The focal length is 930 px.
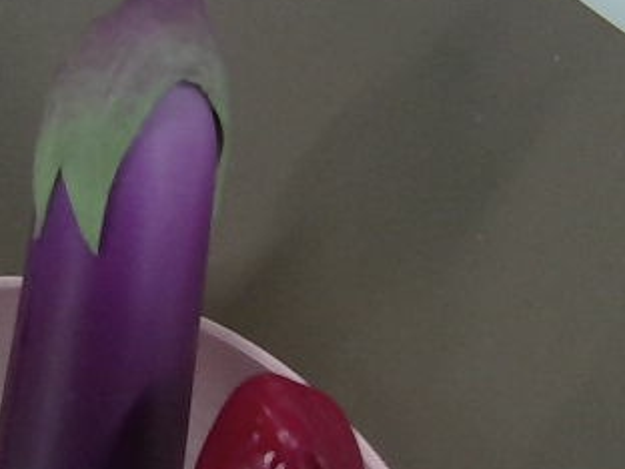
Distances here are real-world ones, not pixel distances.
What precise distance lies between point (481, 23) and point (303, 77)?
5.2 centimetres

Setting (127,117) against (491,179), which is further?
(491,179)

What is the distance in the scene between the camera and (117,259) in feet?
0.533

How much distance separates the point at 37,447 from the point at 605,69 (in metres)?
0.180

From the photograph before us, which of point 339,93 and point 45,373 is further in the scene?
point 339,93

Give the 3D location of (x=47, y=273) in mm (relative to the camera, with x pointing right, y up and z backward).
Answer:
(-48, -7, -166)

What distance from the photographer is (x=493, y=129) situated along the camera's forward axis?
0.252 meters

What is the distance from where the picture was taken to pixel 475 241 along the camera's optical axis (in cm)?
24.5

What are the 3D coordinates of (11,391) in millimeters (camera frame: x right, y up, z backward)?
(-55, -29, -168)

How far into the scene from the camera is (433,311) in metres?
0.239

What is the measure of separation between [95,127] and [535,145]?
0.430ft

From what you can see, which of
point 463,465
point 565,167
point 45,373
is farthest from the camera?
point 565,167

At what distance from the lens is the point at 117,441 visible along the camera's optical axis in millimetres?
160

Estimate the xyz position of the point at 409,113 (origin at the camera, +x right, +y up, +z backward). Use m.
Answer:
(0.026, 0.032, -0.252)

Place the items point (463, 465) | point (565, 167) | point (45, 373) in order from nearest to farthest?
point (45, 373) → point (463, 465) → point (565, 167)

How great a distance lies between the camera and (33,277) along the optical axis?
0.555ft

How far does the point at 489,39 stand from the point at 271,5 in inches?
2.37

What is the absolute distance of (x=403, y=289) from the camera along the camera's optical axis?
240 mm

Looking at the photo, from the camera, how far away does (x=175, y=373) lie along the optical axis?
0.169 meters

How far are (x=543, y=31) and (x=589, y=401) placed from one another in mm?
99

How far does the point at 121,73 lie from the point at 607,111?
0.473ft

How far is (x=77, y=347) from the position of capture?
0.161 metres
